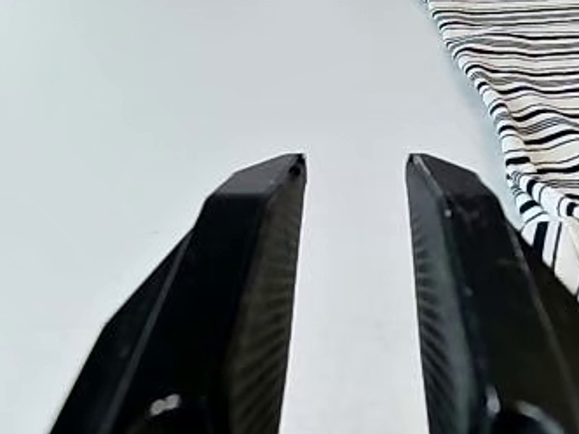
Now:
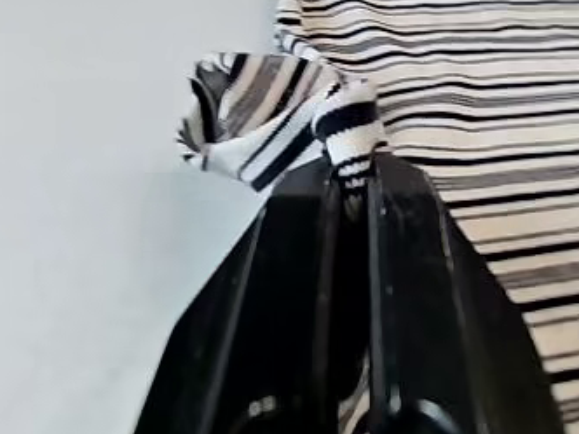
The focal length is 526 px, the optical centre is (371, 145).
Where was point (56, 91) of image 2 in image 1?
hidden
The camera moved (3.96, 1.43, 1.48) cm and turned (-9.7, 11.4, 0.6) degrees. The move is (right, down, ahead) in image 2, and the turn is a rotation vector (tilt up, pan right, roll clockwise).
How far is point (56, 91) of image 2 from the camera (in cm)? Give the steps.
In image 1: hidden, so can't triangulate
Depth ≈ 19.1 cm
